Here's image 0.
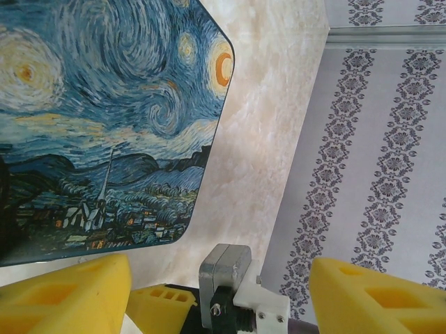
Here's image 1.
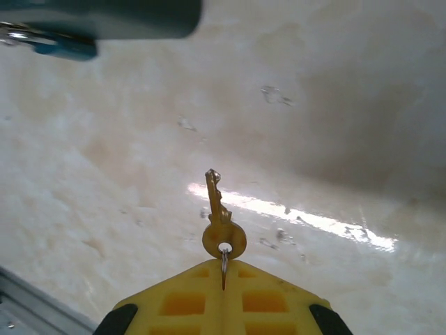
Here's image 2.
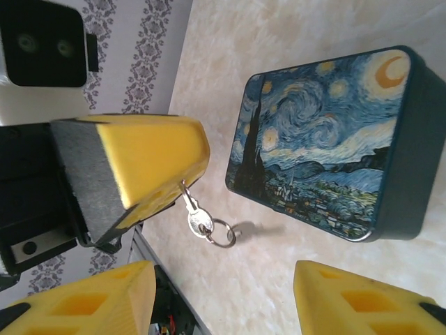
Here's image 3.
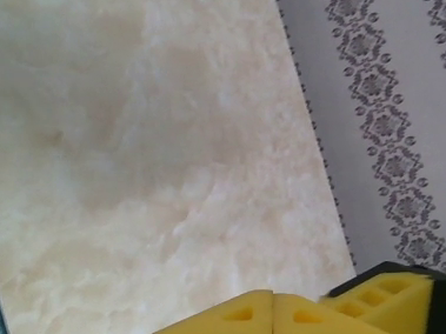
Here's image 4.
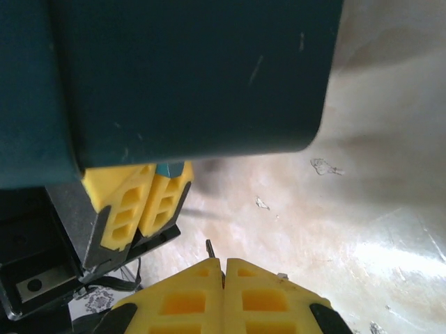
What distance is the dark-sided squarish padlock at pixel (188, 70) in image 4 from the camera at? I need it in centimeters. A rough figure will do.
Roughly 6 cm.

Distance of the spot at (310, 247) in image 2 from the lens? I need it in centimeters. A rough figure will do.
It's roughly 29 cm from the lens.

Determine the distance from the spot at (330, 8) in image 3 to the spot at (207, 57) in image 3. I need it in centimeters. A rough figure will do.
I'd say 29 cm.

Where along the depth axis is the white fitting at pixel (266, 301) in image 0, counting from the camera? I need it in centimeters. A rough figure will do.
I'd say 15 cm.

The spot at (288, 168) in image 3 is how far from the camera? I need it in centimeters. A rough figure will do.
Looks like 53 cm.

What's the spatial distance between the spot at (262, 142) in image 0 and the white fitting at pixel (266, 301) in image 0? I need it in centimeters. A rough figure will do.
About 33 cm, straight-line.

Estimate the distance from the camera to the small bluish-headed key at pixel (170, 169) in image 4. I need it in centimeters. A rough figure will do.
Roughly 12 cm from the viewpoint.

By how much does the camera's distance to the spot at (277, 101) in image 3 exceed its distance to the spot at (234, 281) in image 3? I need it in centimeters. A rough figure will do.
About 14 cm further away.

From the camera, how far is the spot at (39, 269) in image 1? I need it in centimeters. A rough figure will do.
About 27 cm.

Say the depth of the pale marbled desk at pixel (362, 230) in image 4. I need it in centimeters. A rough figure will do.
Depth: 11 cm.

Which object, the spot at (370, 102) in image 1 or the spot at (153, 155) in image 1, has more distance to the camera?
The spot at (153, 155) in image 1 is further.

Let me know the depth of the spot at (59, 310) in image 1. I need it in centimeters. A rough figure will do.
That's 27 cm.

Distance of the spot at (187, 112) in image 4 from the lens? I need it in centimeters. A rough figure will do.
Around 6 cm.

